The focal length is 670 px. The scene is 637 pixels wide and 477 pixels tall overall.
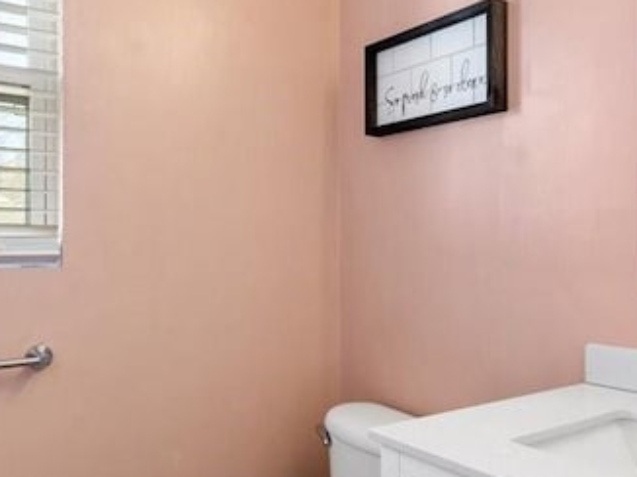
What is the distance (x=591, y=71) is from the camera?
1.34 meters

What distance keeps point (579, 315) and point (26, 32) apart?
1.41 m

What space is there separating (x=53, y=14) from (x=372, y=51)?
0.81m

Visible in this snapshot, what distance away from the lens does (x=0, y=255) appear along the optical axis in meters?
1.61

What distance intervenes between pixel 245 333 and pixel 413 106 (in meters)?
0.78

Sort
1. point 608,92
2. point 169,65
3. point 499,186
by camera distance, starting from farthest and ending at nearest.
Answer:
point 169,65 → point 499,186 → point 608,92

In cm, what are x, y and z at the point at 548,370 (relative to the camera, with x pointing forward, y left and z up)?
(143, -50, -29)

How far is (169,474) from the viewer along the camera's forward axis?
1.81 meters

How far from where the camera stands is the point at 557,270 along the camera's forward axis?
4.63 ft

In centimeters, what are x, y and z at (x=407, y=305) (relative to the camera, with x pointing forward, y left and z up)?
(182, -24, -18)

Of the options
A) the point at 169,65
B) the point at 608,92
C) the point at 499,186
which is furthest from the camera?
the point at 169,65

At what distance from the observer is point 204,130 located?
1.87m

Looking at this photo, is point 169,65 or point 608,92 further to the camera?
point 169,65

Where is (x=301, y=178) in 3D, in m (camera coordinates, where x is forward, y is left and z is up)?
(2.05, 0.04, 0.18)

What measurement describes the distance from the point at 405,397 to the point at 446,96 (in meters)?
0.81

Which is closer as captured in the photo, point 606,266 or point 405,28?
point 606,266

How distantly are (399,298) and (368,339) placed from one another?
0.19 m

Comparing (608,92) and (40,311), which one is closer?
(608,92)

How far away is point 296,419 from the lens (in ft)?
6.61

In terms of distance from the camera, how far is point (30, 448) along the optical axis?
1635mm

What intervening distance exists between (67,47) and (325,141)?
0.76 m

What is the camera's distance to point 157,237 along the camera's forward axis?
1.80 m

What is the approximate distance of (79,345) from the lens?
169 centimetres
